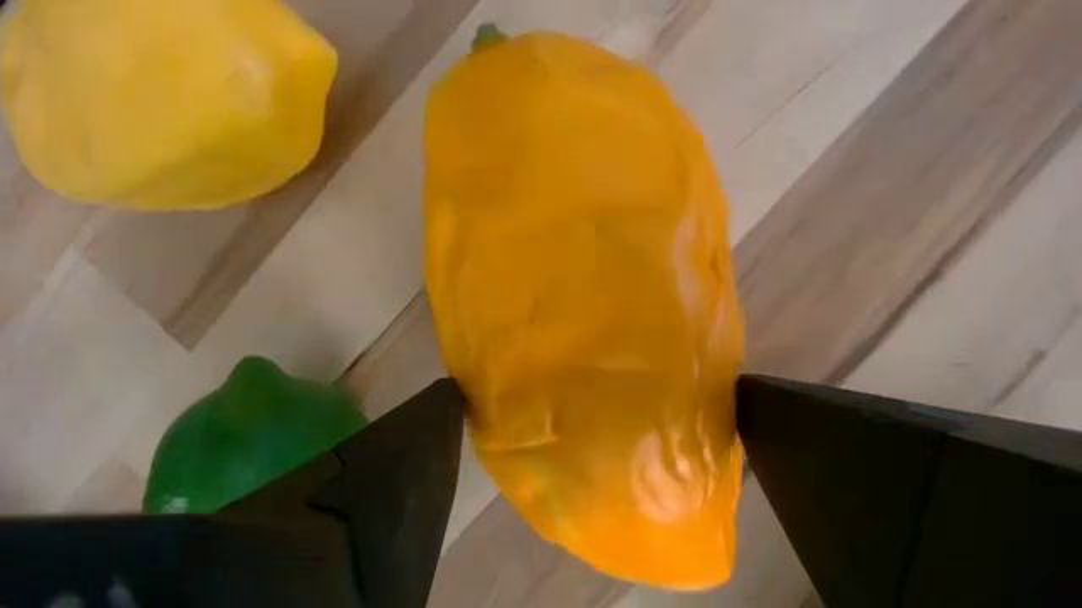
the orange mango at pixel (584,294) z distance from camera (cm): 9.4
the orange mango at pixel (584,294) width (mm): 57
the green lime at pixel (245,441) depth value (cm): 11.1
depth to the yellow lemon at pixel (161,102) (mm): 103
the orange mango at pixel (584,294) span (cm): 9.6
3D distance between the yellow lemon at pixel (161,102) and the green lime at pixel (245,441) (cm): 6.8
